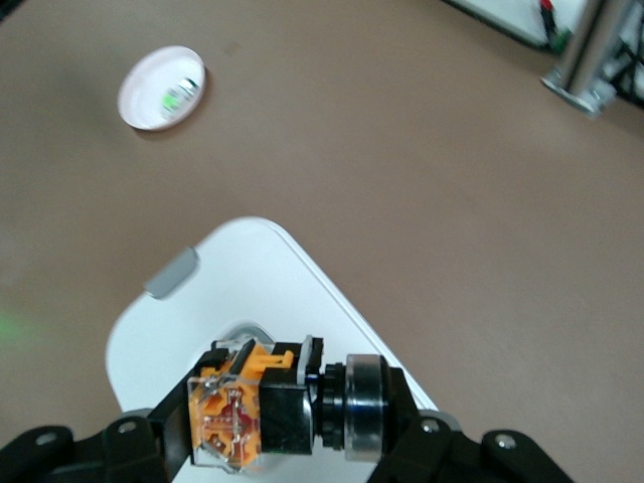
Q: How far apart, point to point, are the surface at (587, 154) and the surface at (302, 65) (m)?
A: That's roughly 0.461 m.
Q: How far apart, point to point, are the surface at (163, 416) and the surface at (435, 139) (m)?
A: That's roughly 0.525 m.
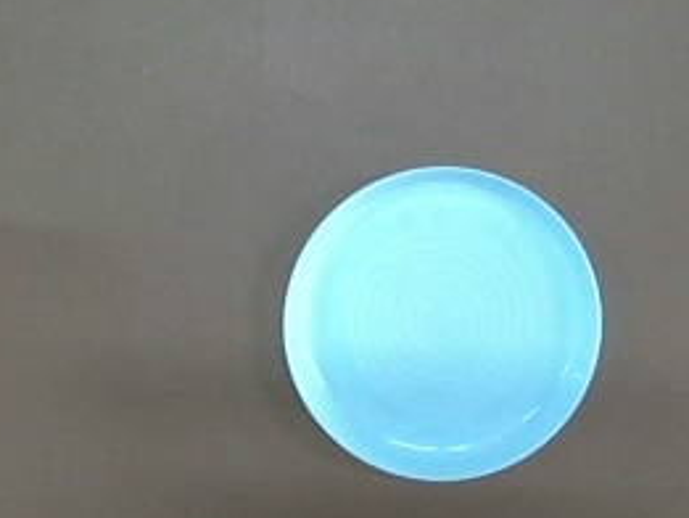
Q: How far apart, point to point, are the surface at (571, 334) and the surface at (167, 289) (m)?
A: That's roughly 0.241 m.
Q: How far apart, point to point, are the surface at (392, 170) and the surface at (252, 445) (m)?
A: That's roughly 0.186 m.
